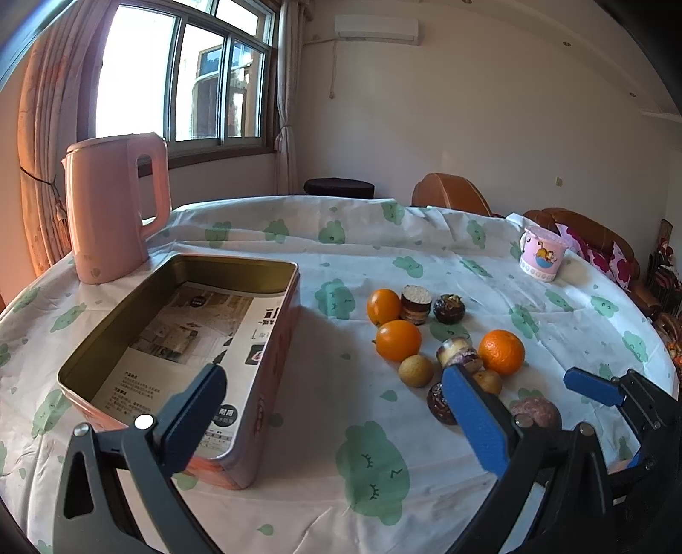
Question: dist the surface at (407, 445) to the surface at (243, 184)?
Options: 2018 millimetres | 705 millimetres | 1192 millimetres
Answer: 2018 millimetres

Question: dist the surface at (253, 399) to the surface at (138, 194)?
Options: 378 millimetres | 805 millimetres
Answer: 378 millimetres

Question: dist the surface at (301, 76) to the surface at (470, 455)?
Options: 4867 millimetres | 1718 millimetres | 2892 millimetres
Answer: 2892 millimetres

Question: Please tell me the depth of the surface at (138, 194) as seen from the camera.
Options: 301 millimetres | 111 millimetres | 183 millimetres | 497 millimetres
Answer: 301 millimetres

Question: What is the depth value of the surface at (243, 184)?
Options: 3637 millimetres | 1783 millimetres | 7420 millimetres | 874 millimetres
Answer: 1783 millimetres

